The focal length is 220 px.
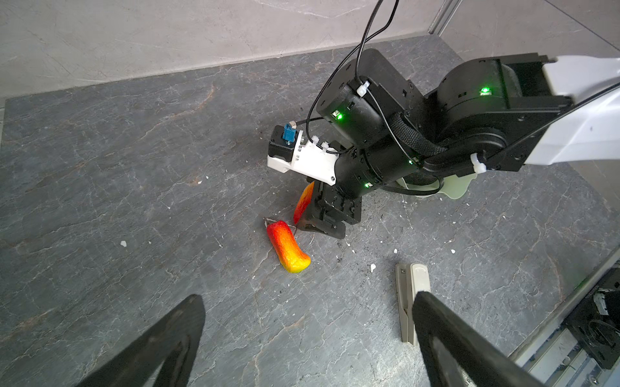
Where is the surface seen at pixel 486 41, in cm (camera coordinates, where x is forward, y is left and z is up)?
(65.3, -53.3, 40.7)

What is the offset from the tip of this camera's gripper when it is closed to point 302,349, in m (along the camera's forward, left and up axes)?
(0.198, 0.009, -0.155)

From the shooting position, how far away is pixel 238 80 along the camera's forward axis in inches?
19.29

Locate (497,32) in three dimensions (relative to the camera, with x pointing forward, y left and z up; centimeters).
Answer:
(62.4, -54.3, 41.4)

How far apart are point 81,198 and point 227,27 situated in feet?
1.319

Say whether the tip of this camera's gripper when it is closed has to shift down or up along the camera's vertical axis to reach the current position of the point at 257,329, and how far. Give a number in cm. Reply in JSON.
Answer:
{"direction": "down", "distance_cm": 13.1}

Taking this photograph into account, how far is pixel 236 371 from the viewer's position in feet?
0.891

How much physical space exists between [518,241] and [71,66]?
0.899 m

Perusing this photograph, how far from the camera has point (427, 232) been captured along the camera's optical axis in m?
0.401

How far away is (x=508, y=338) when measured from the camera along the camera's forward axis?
0.344m

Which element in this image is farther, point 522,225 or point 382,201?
point 522,225

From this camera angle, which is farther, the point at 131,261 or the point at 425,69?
the point at 425,69

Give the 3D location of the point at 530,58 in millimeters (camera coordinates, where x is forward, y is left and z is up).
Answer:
(161, -164, 89)

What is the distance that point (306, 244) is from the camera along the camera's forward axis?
0.354 m

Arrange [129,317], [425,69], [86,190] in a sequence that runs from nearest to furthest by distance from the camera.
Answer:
[129,317], [86,190], [425,69]

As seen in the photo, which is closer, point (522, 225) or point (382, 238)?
point (382, 238)

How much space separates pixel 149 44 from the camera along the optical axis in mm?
424

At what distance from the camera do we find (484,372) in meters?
0.060

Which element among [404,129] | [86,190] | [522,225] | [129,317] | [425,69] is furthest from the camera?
[425,69]

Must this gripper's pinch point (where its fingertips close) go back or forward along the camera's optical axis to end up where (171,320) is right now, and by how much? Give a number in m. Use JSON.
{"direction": "back", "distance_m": 0.019}

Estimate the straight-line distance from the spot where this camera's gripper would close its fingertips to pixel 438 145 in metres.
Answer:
0.162

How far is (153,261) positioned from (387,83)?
363 mm

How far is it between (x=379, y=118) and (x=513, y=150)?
0.337 feet

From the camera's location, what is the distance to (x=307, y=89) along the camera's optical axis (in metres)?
0.516

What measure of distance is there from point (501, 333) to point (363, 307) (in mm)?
229

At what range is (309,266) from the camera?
1.115ft

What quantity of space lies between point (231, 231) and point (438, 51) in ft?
2.584
